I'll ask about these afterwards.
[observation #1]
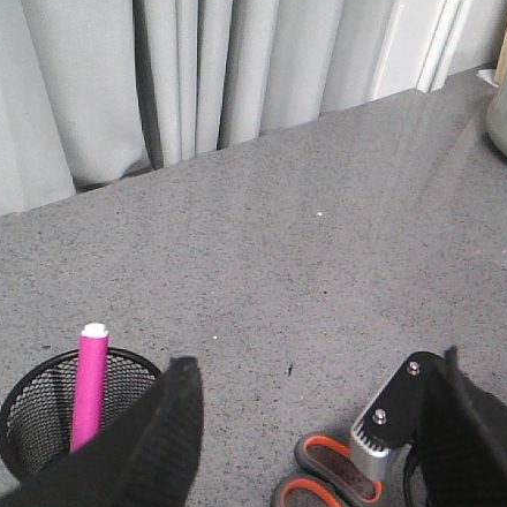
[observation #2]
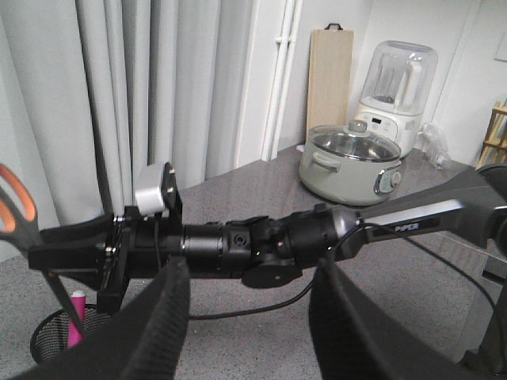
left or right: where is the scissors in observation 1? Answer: Right.
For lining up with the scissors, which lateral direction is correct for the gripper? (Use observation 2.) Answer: Left.
